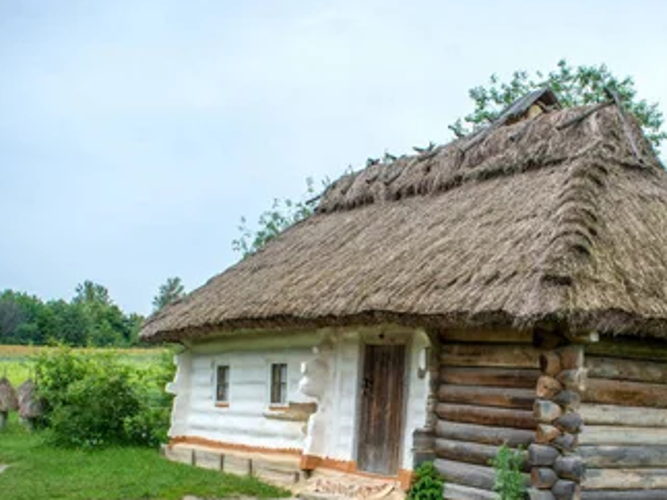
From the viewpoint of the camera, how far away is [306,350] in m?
12.9

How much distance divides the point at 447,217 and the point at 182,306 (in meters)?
6.83

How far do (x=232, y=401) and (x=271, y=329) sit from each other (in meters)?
2.67

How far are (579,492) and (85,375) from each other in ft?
44.6

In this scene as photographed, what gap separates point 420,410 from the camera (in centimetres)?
1039

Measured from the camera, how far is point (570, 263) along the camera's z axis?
8.47 metres

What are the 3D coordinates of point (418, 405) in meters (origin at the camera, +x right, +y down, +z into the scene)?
(1.07, 1.97, 10.43)

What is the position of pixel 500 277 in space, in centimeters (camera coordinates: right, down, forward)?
(181, 30, 893)

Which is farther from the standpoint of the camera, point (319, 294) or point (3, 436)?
point (3, 436)

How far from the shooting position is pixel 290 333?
1344 centimetres

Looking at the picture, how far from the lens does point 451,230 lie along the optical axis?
37.5 ft

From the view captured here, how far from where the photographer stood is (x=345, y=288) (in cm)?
1132

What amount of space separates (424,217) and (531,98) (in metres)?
4.34

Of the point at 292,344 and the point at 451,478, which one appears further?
the point at 292,344

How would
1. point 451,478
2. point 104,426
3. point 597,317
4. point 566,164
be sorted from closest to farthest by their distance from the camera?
1. point 597,317
2. point 451,478
3. point 566,164
4. point 104,426

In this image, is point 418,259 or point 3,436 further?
point 3,436

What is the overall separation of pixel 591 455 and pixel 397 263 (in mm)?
3794

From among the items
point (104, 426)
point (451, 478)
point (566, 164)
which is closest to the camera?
point (451, 478)

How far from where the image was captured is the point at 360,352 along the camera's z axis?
11.7m

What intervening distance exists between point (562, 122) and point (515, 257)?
4.12 meters

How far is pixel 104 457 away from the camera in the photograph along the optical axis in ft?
52.3

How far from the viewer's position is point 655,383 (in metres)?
9.19

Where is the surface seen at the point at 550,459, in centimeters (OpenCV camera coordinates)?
(226, 219, 846)
